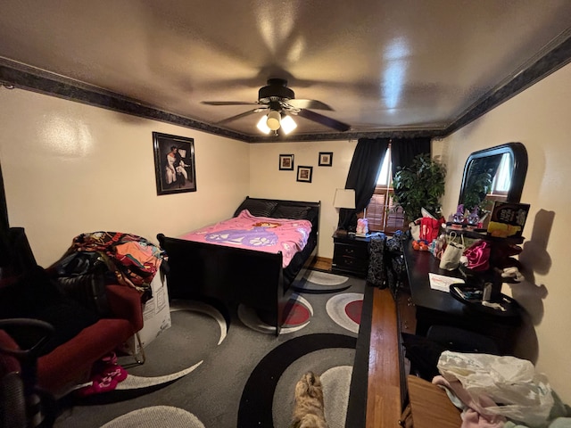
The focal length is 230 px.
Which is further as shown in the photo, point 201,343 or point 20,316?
point 201,343

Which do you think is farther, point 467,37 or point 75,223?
point 75,223

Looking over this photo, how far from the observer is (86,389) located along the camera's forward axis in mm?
1631

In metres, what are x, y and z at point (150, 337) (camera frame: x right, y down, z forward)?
(-1.23, 1.13, 2.09)

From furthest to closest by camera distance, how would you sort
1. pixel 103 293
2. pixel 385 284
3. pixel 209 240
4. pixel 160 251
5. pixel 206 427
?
1. pixel 385 284
2. pixel 209 240
3. pixel 160 251
4. pixel 103 293
5. pixel 206 427

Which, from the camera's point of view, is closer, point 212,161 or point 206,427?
point 206,427

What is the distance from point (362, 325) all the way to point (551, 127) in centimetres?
216

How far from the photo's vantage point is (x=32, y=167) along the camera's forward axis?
5.61 feet

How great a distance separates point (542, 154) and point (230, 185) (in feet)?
11.7

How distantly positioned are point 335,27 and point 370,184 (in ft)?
9.11

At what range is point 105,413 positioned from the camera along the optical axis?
4.94ft

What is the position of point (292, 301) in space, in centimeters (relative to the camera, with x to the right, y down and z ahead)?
(8, 108, 283)

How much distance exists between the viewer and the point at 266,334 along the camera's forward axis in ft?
7.39

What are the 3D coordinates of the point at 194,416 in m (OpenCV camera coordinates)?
(-0.59, 1.32, 1.49)

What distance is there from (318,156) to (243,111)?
1597 millimetres

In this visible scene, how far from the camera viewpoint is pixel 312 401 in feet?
3.48

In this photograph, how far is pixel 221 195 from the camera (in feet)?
12.4

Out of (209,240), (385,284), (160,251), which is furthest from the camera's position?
(385,284)

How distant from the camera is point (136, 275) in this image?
1.94m

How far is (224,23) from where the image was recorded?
1.09 metres

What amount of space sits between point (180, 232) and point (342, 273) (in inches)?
97.0

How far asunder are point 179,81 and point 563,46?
2314mm

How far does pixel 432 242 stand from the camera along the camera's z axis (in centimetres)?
228
